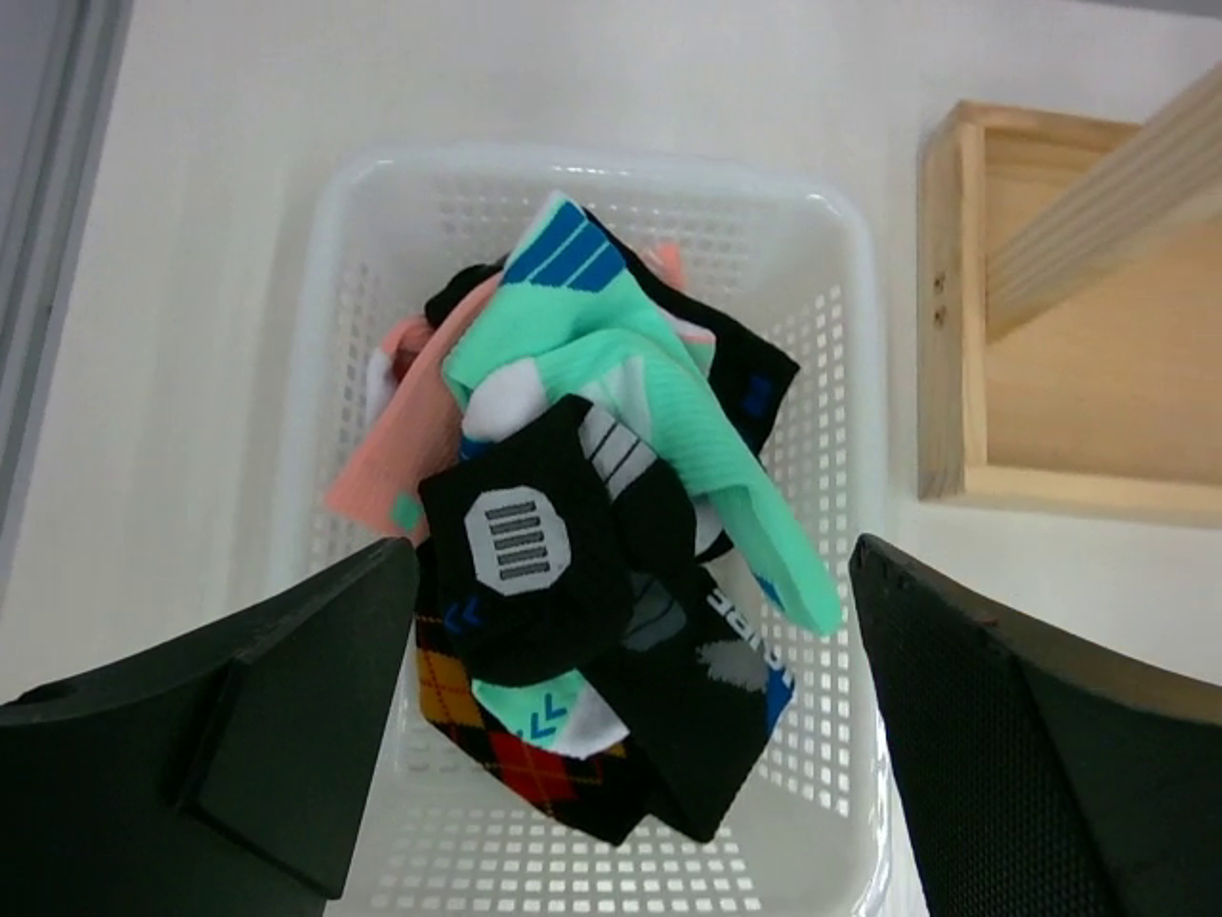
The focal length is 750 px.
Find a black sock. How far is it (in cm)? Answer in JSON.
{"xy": [531, 568], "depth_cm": 33.0}
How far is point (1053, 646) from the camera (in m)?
0.09
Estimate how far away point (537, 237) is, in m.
0.33
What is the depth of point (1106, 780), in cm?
6.8
